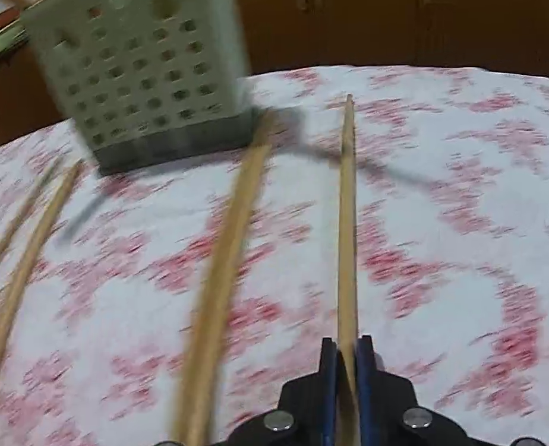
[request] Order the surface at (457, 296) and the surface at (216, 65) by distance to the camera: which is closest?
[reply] the surface at (457, 296)
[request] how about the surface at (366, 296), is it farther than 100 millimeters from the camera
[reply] yes
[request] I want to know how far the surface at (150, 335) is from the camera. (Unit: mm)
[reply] ~148 millimeters
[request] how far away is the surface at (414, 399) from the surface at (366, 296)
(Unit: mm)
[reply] ~64 millimeters
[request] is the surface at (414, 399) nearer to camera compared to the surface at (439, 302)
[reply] yes
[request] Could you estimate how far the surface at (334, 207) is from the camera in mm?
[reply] ~181 millimeters
